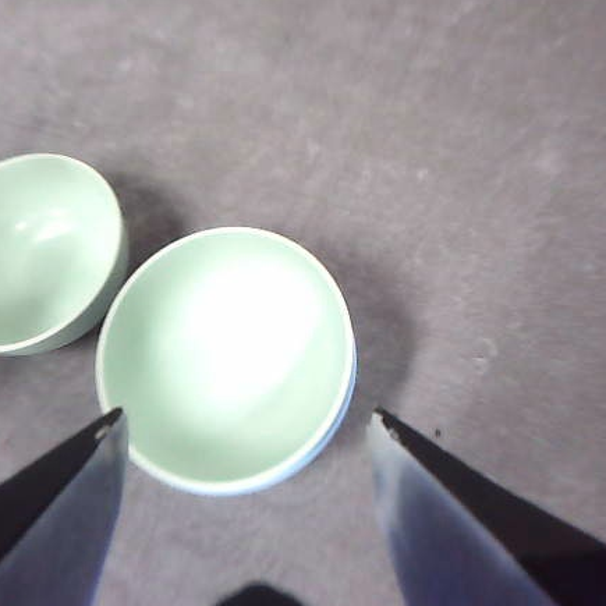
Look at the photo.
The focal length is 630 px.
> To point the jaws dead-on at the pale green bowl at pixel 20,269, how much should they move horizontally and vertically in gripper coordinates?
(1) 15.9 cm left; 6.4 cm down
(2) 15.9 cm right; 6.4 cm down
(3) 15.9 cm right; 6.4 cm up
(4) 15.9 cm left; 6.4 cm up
(1)
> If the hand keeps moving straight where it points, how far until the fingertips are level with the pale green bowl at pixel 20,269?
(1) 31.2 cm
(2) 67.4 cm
(1)
